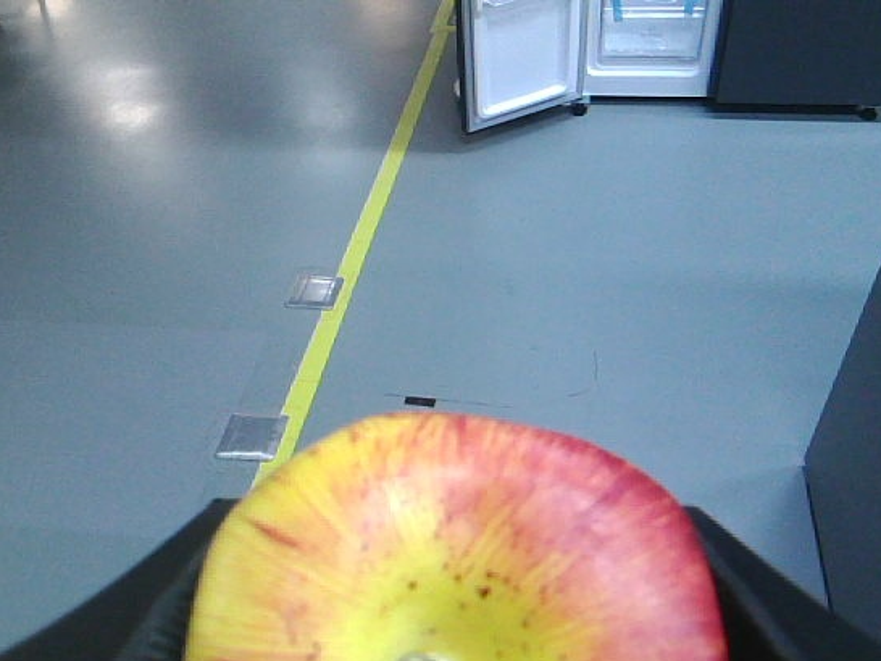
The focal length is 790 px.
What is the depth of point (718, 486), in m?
1.440
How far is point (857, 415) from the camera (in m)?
1.190
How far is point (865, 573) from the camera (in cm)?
112.6
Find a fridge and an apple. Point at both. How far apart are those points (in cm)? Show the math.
Fridge: at (531, 55), depth: about 224.1 cm
Apple: at (449, 592), depth: about 9.0 cm
Gap in the image plane: about 91.1 cm
Depth gap = 224.1 - 9.0 = 215.1 cm
Total distance = sqrt(gap in the image plane^2 + depth gap^2) = sqrt(91.1^2 + 215.1^2) = 233.6 cm
